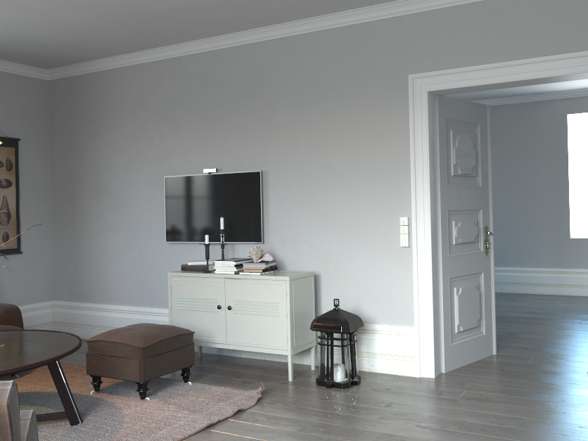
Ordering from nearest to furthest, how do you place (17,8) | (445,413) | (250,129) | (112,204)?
1. (445,413)
2. (17,8)
3. (250,129)
4. (112,204)

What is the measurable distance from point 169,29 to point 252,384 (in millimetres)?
2889

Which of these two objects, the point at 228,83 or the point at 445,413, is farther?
the point at 228,83

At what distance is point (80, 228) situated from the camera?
636cm

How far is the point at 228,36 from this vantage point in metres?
5.28

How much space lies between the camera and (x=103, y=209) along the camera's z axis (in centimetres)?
618

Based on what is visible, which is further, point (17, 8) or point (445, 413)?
point (17, 8)

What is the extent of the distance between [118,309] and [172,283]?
1284 mm

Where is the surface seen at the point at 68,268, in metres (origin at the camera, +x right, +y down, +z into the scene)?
(-2.31, 0.49, 6.46)

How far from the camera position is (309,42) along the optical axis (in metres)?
4.95

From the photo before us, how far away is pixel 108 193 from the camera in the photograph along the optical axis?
20.1ft

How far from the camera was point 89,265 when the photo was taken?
6299 mm

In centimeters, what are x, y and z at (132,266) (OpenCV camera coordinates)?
(-154, 44, 600)

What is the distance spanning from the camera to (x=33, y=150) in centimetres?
638

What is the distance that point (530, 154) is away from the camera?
8536 millimetres

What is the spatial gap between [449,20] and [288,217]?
1946mm

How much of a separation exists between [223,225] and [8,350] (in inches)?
76.2

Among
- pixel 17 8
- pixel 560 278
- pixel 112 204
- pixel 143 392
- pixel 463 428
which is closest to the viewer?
pixel 463 428

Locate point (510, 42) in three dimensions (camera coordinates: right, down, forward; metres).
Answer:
(1.47, -1.20, 4.17)

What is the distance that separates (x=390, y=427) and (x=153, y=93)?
3.76 meters

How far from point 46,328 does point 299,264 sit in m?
3.02

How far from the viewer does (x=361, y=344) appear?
475 cm
